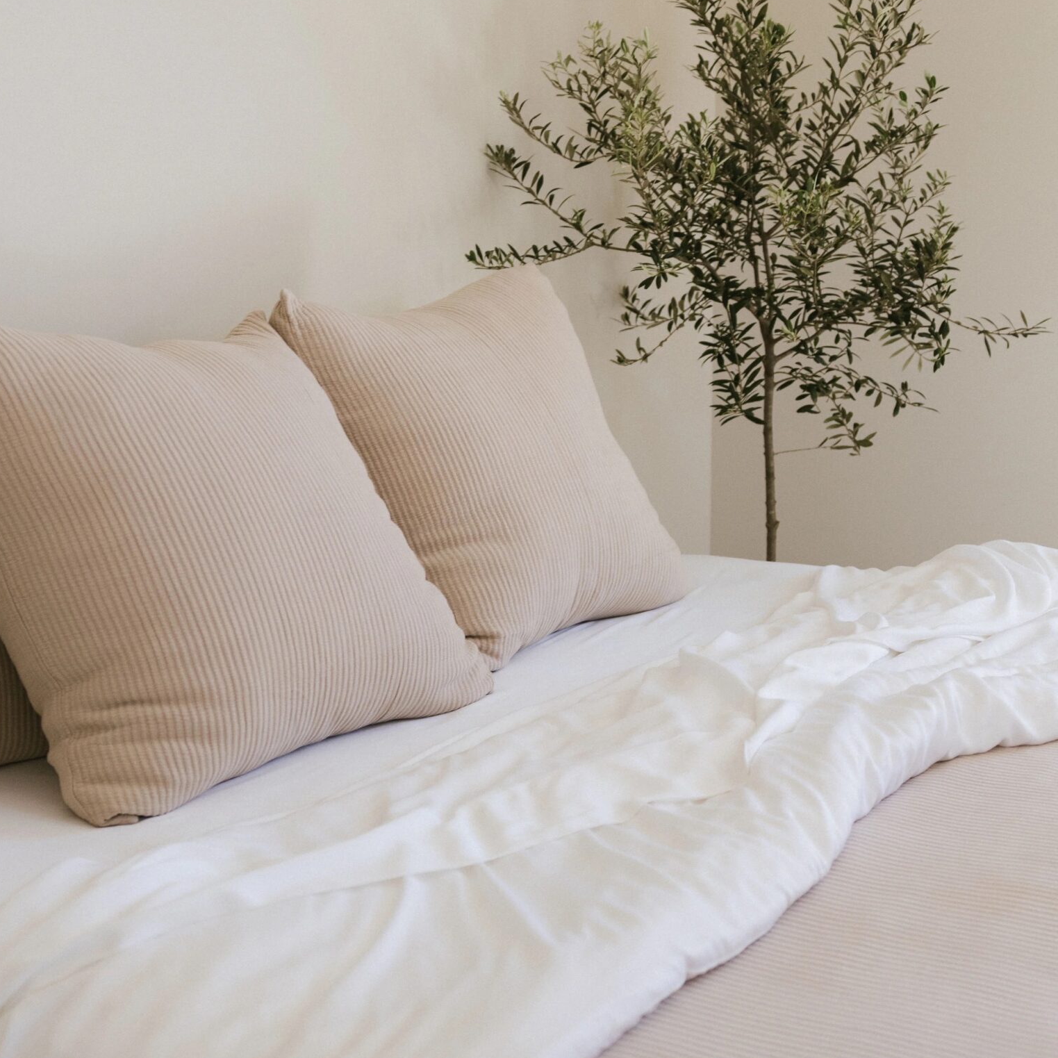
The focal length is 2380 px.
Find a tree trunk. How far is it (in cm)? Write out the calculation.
Location: (769, 437)
Endpoints: (767, 328), (772, 562)
Size in pixels = √((772 - 767)² + (562 - 328)²) = 234 px
Physical size ≈ 39.5 cm
Distance from the camera = focal length × physical size / size in pixels = 2380 × 39.5 / 234 = 401.8 cm
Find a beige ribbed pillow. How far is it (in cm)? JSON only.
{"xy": [173, 551], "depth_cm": 263.0}
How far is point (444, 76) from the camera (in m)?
3.729
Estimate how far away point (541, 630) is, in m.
3.053
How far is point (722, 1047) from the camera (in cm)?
218.5
